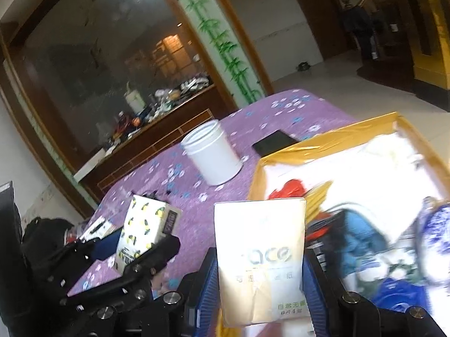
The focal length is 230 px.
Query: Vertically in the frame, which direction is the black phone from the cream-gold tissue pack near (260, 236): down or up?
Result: Up
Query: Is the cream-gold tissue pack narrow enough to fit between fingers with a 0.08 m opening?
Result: Yep
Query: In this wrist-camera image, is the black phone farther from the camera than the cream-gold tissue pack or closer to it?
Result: Farther
